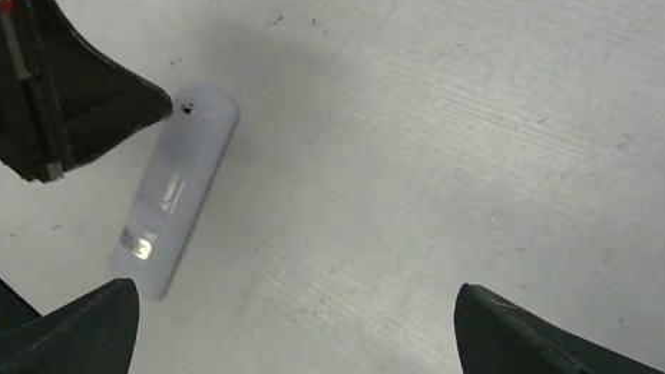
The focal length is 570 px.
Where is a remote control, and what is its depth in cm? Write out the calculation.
Position in the image: (176, 189)
Edge pixels: (142, 176), (203, 202)
Span in pixels = √((203 - 142)² + (202 - 176)²) = 66 px
True span ≈ 4.3 cm
Distance = focal length × true span / span in pixels = 570 × 4.3 / 66 = 37.1 cm
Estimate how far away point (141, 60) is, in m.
0.393
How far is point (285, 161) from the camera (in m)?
0.337
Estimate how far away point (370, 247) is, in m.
0.310
